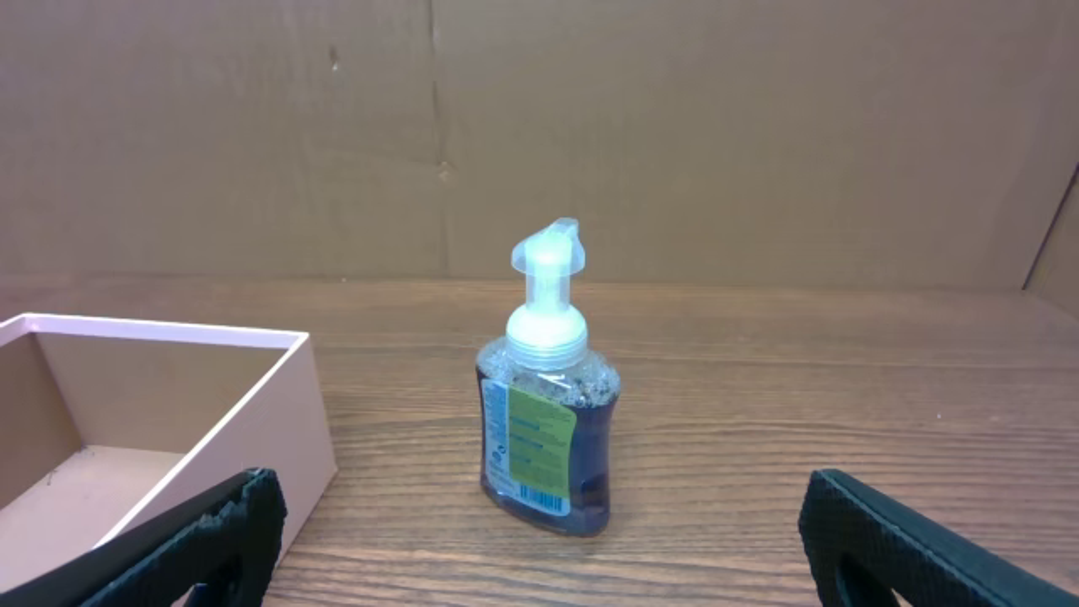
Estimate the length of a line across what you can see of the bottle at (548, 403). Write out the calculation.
Actual size ≈ 17.0 cm
Endpoints: (548, 226), (548, 528)
Size in the image = 528 - 226 = 302 px
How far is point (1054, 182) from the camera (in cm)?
57.1
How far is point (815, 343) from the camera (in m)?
0.512
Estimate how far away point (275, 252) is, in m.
0.630
